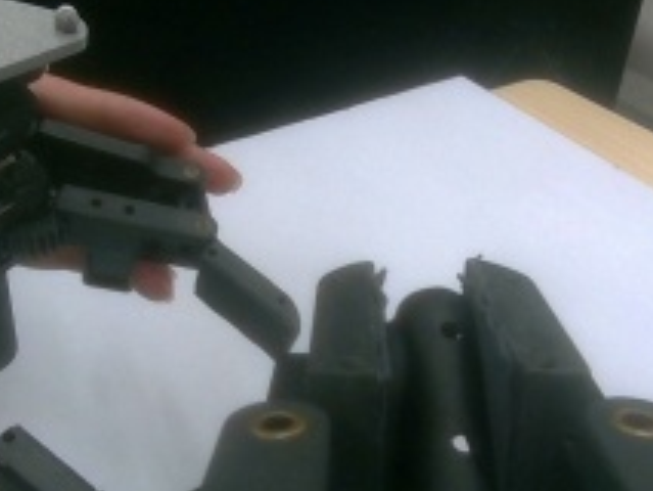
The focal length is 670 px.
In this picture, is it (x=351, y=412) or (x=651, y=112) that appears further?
(x=651, y=112)

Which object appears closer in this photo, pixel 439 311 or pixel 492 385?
pixel 492 385

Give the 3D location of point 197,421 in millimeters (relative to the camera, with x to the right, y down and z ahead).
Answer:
(-62, 86, 326)

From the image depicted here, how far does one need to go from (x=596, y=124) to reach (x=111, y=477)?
1.563 ft

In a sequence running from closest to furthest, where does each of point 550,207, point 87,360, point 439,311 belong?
1. point 439,311
2. point 87,360
3. point 550,207

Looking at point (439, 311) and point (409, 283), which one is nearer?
point (439, 311)

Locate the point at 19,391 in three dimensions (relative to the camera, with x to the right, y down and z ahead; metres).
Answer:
(-0.158, 0.076, 0.350)

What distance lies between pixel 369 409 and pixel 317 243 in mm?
357

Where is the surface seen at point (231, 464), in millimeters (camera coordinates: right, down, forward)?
(-9, 21, 64)

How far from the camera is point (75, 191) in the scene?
8.50 inches

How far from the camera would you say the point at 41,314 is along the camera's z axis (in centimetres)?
39.8

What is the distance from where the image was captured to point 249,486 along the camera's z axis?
0.060 meters

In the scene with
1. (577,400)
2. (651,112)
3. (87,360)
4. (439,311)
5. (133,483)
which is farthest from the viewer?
(651,112)

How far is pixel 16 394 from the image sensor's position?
0.349 meters

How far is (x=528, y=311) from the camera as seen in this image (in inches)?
3.51

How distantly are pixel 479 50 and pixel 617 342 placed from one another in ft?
4.021

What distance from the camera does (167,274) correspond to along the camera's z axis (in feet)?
0.751

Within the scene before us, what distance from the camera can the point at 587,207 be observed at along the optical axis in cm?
44.5

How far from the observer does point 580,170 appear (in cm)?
48.0

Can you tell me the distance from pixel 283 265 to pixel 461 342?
1.047ft

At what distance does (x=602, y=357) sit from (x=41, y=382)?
11.55 inches

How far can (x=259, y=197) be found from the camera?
482mm

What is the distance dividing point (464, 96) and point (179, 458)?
409 millimetres
